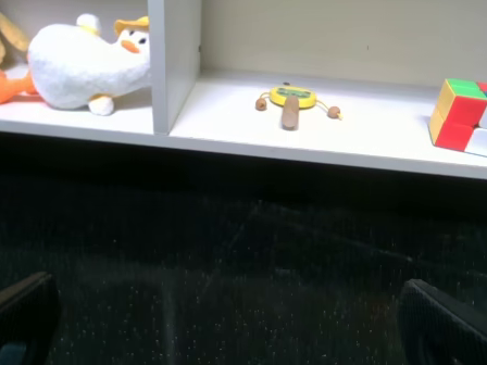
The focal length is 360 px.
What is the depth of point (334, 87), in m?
0.429
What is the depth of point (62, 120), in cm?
31.9
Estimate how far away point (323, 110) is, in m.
0.374
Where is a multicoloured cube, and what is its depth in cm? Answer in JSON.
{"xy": [477, 110], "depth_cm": 29.0}
